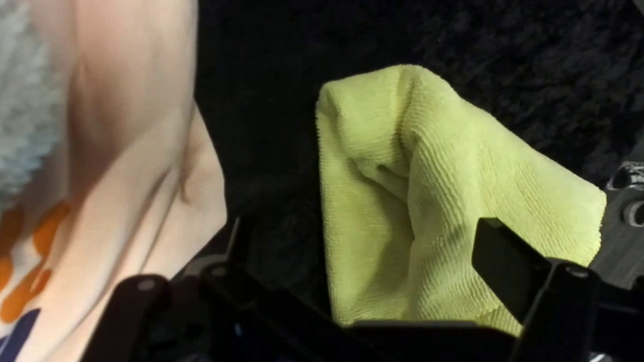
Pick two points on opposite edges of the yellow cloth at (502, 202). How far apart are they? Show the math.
Physical size ~ 15.1 cm
Opposite edges: (320, 192), (605, 208)
Size in pixels = sqrt((605 - 320)**2 + (208 - 192)**2) = 285 px
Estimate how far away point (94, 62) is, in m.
0.136
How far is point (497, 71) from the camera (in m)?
0.226
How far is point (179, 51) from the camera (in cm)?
15.6
